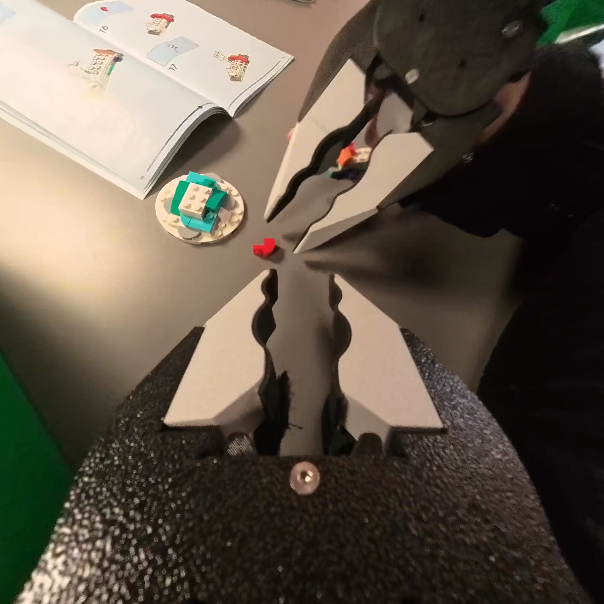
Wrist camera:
The distance from the camera to the point at (148, 293) is 6.7 inches.
The distance from the camera to the point at (93, 195) is 7.4 inches.
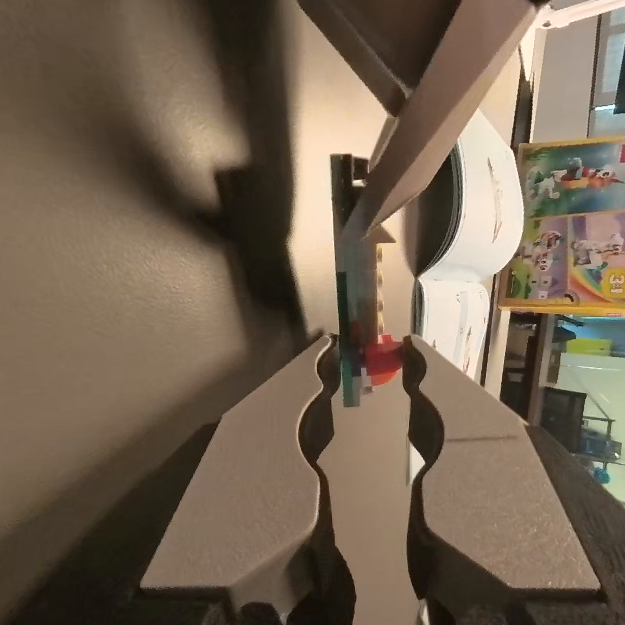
The distance from the camera to the point at (36, 13) is 3.4 inches.
The distance from the camera to the point at (254, 401) is 4.1 inches.
